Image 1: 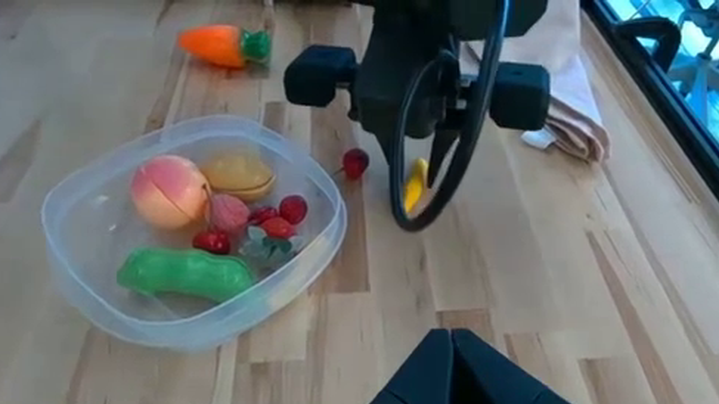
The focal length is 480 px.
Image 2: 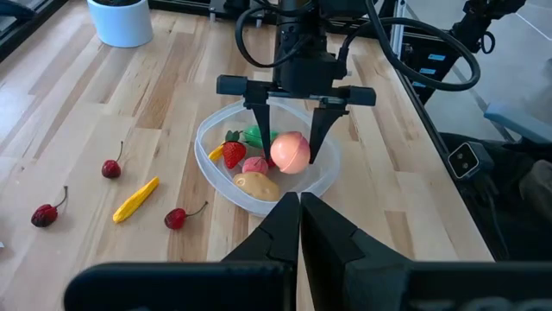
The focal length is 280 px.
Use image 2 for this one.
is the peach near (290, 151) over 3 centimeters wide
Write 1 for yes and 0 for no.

1

